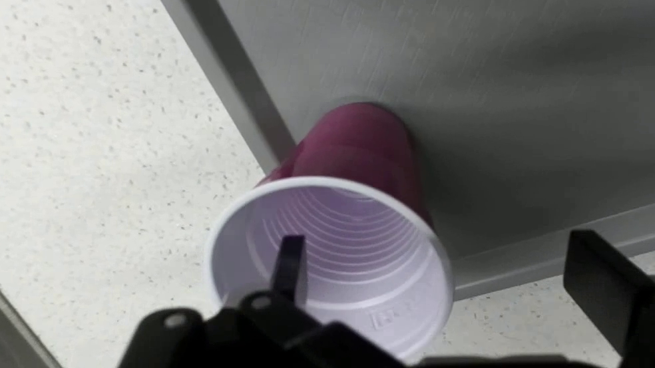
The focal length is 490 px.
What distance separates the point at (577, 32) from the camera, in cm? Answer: 23.2 centimeters
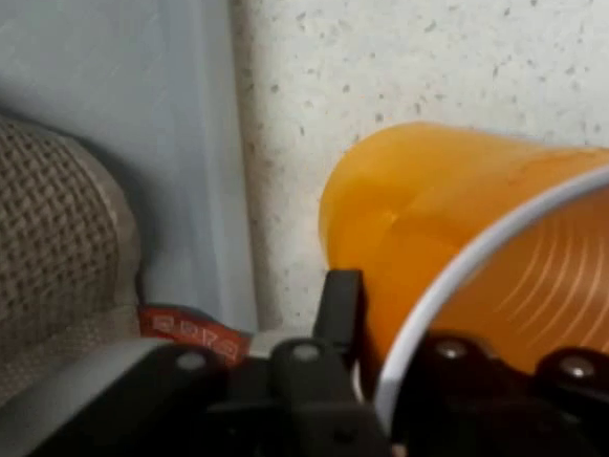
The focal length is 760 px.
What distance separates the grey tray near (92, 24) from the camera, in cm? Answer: 22.0 centimeters
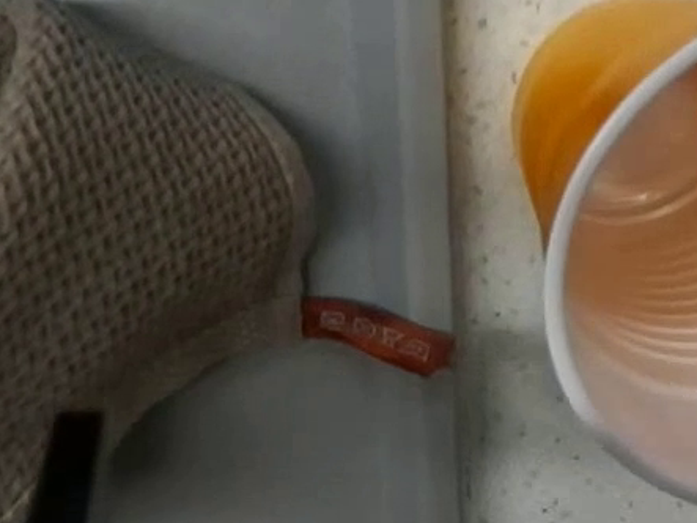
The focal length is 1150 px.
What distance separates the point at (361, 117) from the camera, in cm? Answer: 29.9 centimeters
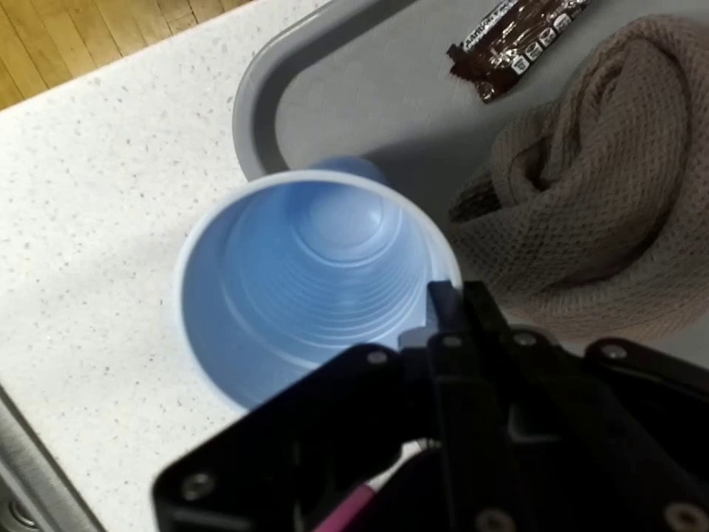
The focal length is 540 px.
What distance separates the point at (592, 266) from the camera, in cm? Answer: 25.2 centimeters
